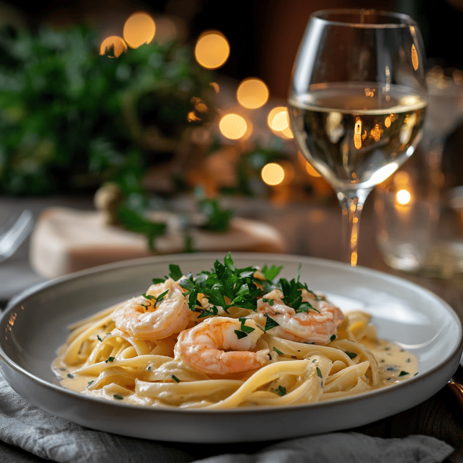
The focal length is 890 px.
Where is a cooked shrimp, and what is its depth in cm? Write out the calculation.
Location: (220, 347)
Edge pixels: (175, 344), (268, 350)
Apparent span = sqrt((268 - 175)^2 + (350 - 344)^2) = 93 px
True span: about 5.2 cm
Distance = focal length * true span / apparent span = 890 * 5.2 / 93 = 49.8 cm
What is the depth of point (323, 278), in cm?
67.1
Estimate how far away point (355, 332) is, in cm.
59.4
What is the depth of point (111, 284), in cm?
65.2
